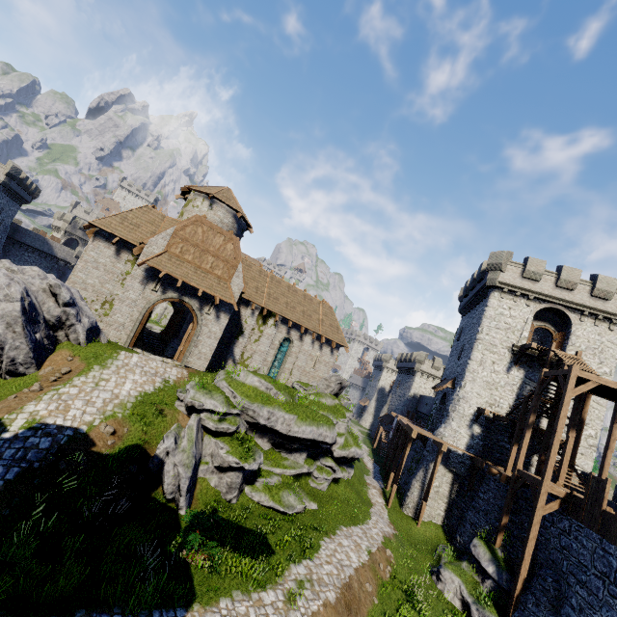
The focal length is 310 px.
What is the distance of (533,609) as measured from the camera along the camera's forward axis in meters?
13.3

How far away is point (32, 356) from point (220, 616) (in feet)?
41.6

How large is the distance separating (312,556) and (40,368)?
1438 cm

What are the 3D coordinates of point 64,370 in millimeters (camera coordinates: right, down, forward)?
(-10695, 2721, 13500)

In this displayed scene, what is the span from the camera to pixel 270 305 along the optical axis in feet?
83.3

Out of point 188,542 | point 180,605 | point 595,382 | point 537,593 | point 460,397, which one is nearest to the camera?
point 180,605

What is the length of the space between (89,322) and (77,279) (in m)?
5.16

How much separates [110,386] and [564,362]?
2692 centimetres

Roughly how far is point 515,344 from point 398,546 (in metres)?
17.5

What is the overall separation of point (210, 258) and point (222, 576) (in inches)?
637

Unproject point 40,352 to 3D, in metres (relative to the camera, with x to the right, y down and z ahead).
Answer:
(-12.23, 2.00, 14.05)

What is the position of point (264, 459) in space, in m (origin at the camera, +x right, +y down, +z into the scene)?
(-2.34, 8.05, 16.45)

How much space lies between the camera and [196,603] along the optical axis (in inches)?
331

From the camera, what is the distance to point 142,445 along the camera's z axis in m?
12.2

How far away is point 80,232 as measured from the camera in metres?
66.5

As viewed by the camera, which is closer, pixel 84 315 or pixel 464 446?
pixel 84 315

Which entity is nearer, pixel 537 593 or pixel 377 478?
pixel 537 593

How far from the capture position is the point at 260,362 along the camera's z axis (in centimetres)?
2528

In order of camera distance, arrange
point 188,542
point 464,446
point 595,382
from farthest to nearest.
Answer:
point 464,446
point 595,382
point 188,542

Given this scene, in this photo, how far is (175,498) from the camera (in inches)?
469

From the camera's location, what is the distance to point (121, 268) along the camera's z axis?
66.7 feet

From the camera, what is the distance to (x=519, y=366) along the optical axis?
25172mm
